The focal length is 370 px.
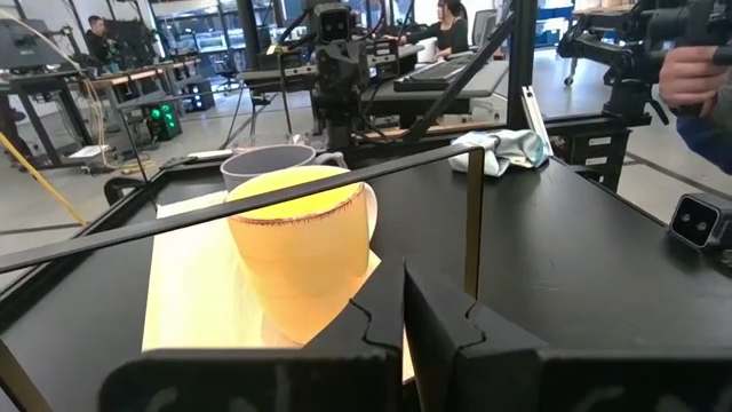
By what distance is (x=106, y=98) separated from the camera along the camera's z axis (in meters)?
3.897

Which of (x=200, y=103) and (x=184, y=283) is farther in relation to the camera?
(x=200, y=103)

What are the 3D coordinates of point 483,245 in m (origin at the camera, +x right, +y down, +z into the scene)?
(0.130, 0.041, 0.422)

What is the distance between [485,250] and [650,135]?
3.600 m

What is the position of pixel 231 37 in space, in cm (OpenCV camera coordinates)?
(-177.4, -222.6, 475.0)

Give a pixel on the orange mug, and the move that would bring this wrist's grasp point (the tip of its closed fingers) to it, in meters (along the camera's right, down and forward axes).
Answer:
(300, 247), offset (-0.048, 0.002, 0.095)

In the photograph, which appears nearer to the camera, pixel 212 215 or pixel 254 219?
pixel 212 215

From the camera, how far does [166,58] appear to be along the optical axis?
4596mm

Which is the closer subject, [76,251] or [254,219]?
[76,251]

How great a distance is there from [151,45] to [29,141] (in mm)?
1652

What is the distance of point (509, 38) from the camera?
0.712 metres

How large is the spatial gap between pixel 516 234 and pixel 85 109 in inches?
186.92

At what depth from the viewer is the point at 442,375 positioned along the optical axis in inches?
2.64

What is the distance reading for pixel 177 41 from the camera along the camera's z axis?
4616mm

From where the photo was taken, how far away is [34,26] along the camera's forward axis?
3.434 metres

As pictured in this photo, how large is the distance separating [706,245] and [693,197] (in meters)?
0.049

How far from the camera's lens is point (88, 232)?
0.527m

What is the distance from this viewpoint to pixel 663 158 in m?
2.664
